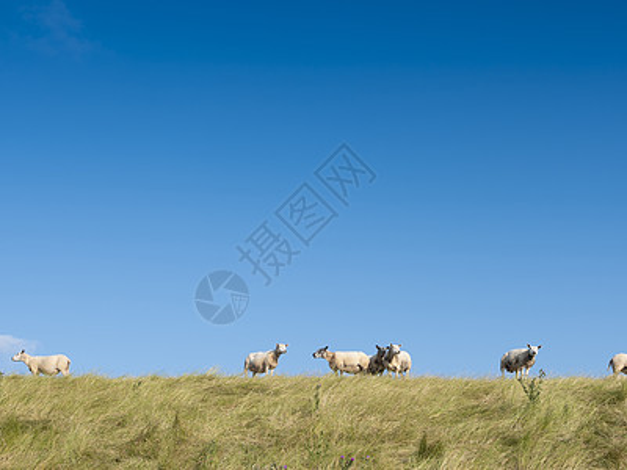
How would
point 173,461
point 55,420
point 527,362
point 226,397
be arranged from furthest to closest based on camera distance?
point 527,362 > point 226,397 > point 55,420 > point 173,461

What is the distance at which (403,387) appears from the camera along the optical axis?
15.3m

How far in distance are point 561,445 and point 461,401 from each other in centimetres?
294

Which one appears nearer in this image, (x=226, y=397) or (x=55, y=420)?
(x=55, y=420)

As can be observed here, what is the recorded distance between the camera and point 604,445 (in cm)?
1144

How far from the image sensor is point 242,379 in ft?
53.4

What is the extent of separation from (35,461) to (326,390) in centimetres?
602

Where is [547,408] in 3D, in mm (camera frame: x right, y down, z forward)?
(3865, 2879, 12821)

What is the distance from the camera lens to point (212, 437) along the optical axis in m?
11.1

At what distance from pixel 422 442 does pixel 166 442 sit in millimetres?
3647

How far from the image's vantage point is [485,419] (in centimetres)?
1282

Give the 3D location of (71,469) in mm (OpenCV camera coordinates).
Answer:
(-3167, 3074, 9901)

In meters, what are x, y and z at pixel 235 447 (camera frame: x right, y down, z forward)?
(-1.11, 3.03, 10.84)

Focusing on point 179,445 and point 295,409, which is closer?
point 179,445

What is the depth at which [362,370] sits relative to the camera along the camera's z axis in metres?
28.6

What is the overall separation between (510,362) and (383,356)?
4583 millimetres

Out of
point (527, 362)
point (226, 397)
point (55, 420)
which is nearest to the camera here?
point (55, 420)

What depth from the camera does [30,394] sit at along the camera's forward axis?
14191mm

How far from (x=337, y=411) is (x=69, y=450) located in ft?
14.3

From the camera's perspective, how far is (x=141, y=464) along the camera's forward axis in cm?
1006

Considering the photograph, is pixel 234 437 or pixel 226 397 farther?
pixel 226 397

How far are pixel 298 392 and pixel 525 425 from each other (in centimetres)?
445

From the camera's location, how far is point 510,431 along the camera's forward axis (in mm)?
11945
